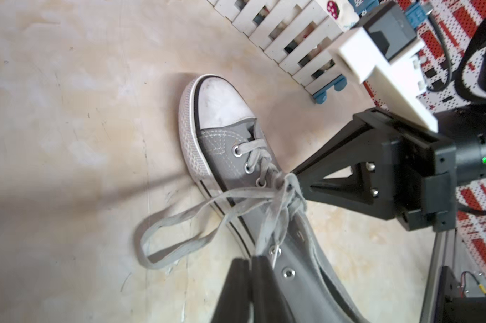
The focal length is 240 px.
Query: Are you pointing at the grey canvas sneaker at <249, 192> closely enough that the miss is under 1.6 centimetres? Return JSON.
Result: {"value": false}
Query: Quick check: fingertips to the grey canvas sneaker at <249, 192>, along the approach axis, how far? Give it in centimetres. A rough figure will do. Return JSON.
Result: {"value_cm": 8}
